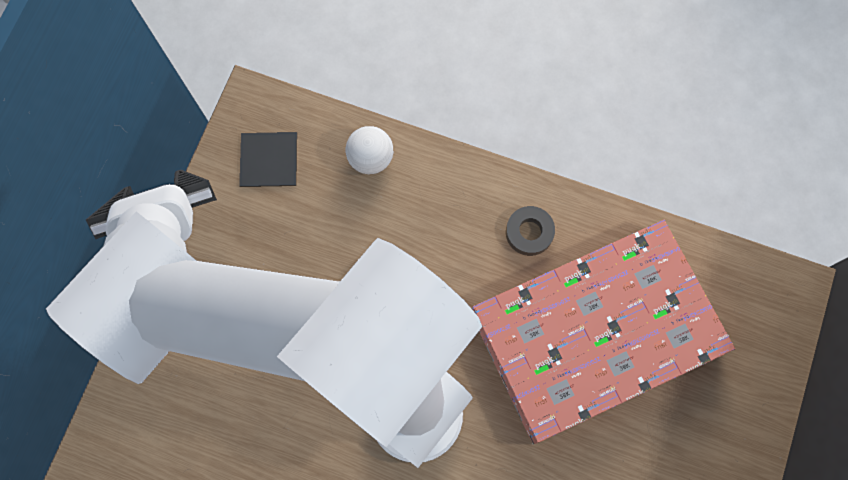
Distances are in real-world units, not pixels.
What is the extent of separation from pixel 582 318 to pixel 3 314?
0.78m

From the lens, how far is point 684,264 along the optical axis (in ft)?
3.79

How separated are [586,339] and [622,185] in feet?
3.38

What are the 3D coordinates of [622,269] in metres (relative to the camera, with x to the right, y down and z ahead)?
(0.261, 0.039, 1.155)

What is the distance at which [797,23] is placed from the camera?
2.20 metres

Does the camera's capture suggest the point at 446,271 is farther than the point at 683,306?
Yes

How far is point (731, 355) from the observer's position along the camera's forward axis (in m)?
1.18

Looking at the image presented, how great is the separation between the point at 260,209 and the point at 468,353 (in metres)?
0.36

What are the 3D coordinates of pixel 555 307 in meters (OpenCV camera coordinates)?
(0.171, 0.088, 1.143)

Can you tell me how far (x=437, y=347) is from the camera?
546mm

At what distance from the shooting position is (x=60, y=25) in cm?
109.2

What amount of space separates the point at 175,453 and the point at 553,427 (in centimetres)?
49.5

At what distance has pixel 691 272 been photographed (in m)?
1.15

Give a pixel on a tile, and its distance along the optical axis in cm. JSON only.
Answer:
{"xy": [268, 159], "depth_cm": 125.5}

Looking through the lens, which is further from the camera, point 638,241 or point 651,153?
point 651,153

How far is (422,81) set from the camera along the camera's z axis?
216.6cm

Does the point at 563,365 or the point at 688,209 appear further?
the point at 688,209

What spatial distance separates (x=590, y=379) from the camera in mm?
1119
